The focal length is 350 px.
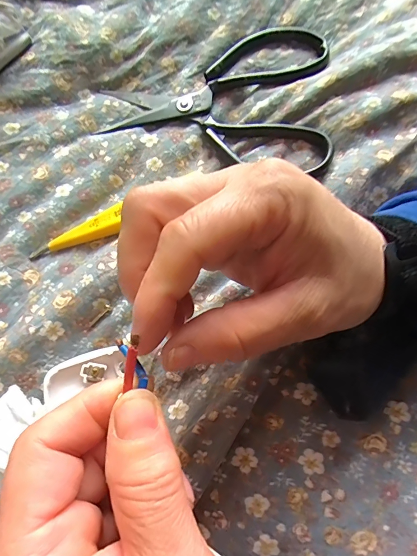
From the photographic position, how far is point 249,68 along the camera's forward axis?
10.49 inches

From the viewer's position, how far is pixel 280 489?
0.179m

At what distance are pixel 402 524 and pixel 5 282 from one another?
0.262m

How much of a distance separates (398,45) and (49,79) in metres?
0.247

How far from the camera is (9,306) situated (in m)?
0.223

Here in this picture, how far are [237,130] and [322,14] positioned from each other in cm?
11.6

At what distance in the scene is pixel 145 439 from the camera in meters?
0.112

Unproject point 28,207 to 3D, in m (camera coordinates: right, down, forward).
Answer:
(-0.125, -0.049, 0.244)

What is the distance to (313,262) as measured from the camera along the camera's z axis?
12.9 cm

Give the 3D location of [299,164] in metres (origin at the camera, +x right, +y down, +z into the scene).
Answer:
(0.062, -0.078, 0.241)

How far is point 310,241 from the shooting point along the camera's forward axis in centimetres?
12.5

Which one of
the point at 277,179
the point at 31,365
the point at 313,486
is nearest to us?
the point at 277,179

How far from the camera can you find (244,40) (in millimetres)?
263

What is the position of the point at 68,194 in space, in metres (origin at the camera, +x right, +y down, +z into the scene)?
(-0.098, -0.058, 0.244)

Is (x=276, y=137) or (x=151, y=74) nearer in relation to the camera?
(x=276, y=137)

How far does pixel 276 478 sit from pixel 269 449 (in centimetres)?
1.4

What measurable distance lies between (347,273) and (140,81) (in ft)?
0.763

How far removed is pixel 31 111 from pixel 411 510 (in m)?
0.347

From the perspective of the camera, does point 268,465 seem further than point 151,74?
No

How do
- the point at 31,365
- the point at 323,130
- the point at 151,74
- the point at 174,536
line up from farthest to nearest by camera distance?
the point at 151,74
the point at 323,130
the point at 31,365
the point at 174,536

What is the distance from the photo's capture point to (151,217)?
128 mm

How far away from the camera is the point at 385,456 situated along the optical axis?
0.186 m

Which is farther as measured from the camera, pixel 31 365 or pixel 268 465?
pixel 31 365
